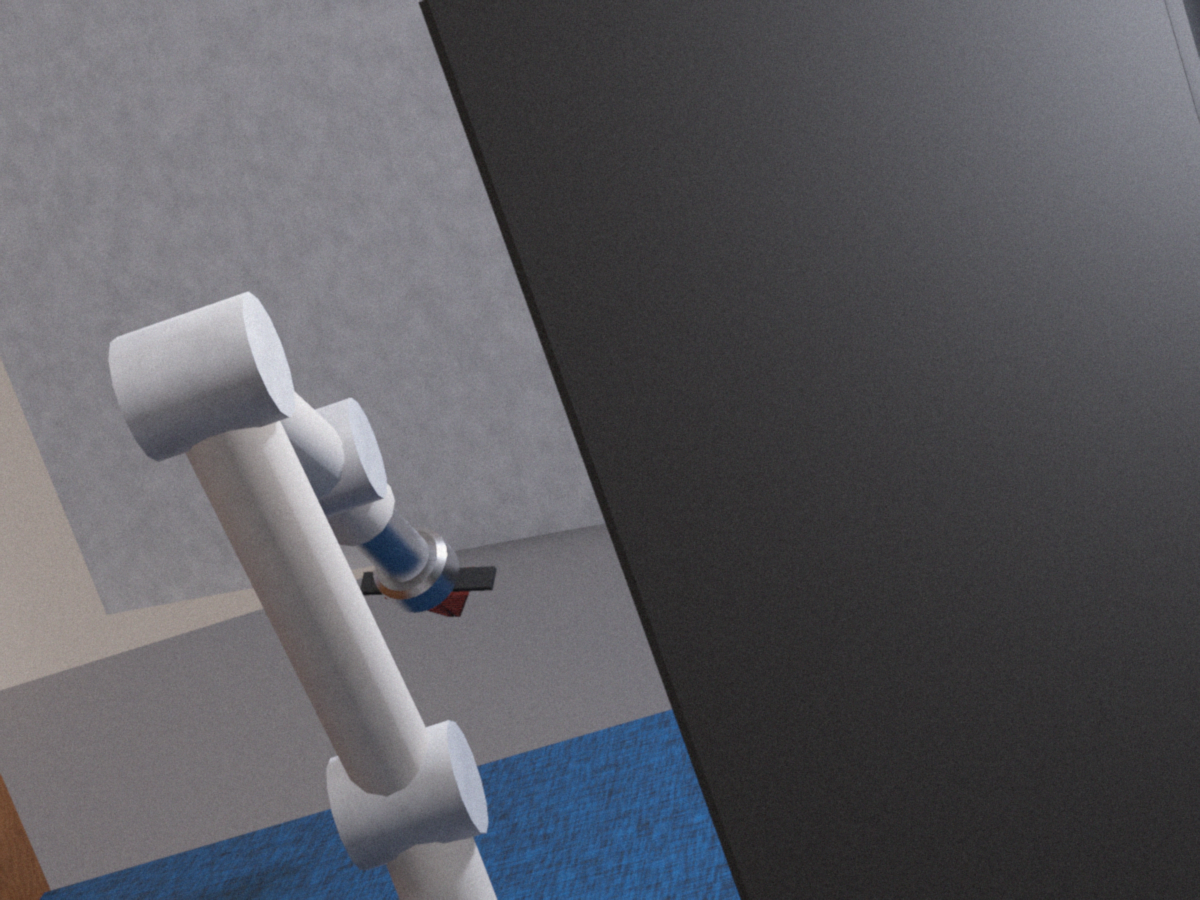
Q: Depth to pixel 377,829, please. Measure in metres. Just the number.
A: 1.41
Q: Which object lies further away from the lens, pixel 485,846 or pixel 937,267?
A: pixel 485,846
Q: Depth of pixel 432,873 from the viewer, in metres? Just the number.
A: 1.42
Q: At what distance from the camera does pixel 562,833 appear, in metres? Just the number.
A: 1.71
